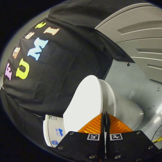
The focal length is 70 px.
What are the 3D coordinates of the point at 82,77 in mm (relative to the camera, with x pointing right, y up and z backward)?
(20, 55, -1102)

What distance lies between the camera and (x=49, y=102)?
1069 mm

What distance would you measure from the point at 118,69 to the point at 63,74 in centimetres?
75.2

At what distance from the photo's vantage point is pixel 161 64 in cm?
13.5

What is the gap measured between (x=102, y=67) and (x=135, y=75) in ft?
2.011

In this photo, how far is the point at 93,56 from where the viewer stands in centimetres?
106.5

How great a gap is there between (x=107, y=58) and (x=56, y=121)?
118.7cm

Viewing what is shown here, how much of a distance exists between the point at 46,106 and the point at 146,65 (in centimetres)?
132.9

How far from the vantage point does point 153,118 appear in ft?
0.799

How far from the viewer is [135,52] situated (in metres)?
0.216

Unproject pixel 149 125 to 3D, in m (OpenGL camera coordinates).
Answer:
(0.412, -0.354, -0.240)

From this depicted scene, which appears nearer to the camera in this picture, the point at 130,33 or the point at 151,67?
the point at 130,33

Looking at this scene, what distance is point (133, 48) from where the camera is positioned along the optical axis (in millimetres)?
194

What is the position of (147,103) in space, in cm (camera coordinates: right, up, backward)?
(46.2, -18.9, -34.6)

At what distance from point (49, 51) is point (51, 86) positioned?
59.5cm

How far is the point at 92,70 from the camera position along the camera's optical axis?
110.7 cm

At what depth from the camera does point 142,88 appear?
44.0 cm

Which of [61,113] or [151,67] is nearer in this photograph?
[151,67]

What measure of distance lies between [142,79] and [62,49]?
1100 mm

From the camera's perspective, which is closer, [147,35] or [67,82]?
[147,35]

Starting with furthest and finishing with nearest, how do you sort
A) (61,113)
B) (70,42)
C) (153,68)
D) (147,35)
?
1. (61,113)
2. (70,42)
3. (153,68)
4. (147,35)

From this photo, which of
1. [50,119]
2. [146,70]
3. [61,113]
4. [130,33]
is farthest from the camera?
[61,113]

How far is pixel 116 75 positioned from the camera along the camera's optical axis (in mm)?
833
